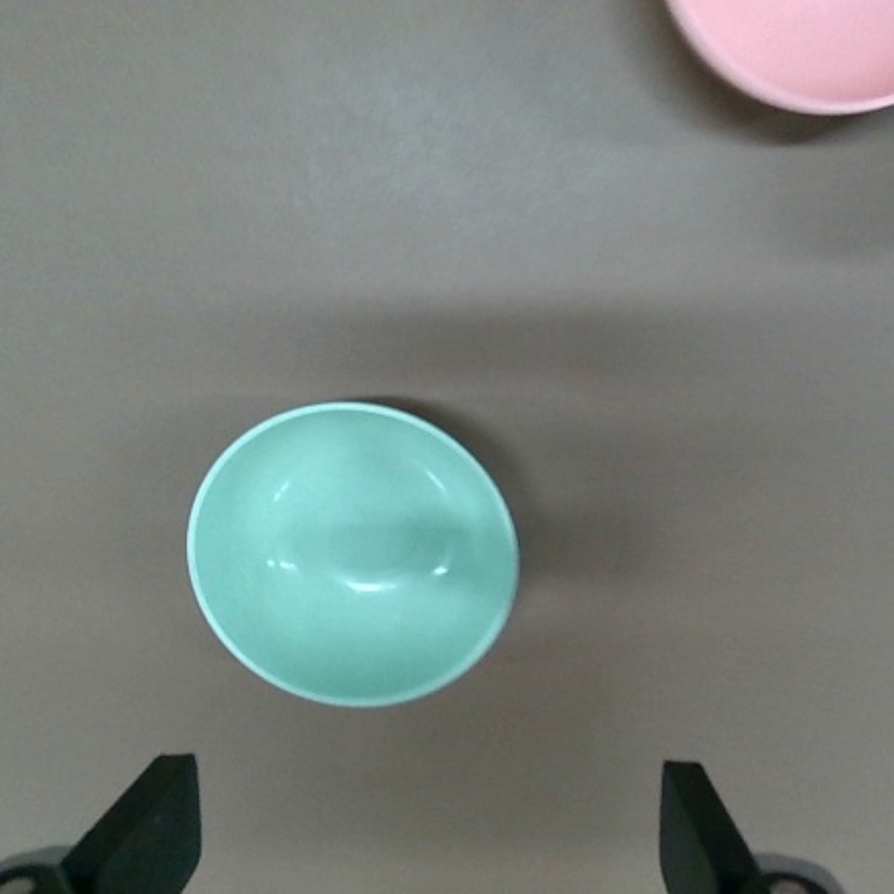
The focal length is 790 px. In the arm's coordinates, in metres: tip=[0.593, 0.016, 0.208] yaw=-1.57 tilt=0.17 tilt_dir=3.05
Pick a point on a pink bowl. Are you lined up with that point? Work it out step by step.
Pink bowl: at (805, 55)
Where the gripper would land: (465, 502)
Gap right in the image ≈ 0.130 m
Gap up in the image ≈ 0.175 m
Image right, in the arm's axes = (cos(yaw), sin(yaw)) = (cos(-1.57), sin(-1.57)) = (0.001, -1.000)
Image up, in the arm's axes = (-sin(yaw), cos(yaw)) = (1.000, 0.001)
Move = gap right · image right + gap up · image up = 0.130 · (0.001, -1.000) + 0.175 · (1.000, 0.001) = (0.175, -0.130) m
New position = tip + move = (0.593, 0.016) + (0.175, -0.130) = (0.768, -0.114) m
Distance to move = √(0.175² + (-0.130)²) = 0.218 m
Lined up (within 0.02 m)? 0.218 ≥ 0.02, so no
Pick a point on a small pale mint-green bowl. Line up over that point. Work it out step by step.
Small pale mint-green bowl: at (354, 549)
Where the gripper would land: (465, 502)
Gap right in the image ≈ -0.053 m
Gap up in the image ≈ -0.027 m
Image right, in the arm's axes = (cos(yaw), sin(yaw)) = (cos(-1.57), sin(-1.57)) = (0.001, -1.000)
Image up, in the arm's axes = (-sin(yaw), cos(yaw)) = (1.000, 0.001)
Move = gap right · image right + gap up · image up = -0.053 · (0.001, -1.000) + (-0.027) · (1.000, 0.001) = (-0.027, 0.053) m
New position = tip + move = (0.593, 0.016) + (-0.027, 0.053) = (0.566, 0.069) m
Distance to move = √((-0.027)² + 0.053²) = 0.059 m
Lined up before moving (within 0.02 m)? 0.059 ≥ 0.02, so no
